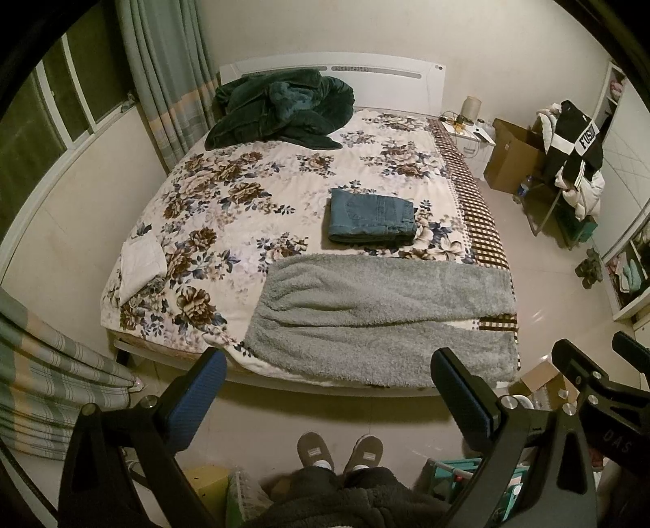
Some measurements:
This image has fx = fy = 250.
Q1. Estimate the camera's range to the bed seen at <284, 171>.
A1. 1.23 meters

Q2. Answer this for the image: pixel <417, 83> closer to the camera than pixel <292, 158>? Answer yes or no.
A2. No

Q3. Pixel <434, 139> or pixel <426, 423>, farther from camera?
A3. Pixel <434, 139>

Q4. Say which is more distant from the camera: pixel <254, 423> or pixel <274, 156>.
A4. Pixel <274, 156>

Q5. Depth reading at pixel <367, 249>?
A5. 0.95 meters

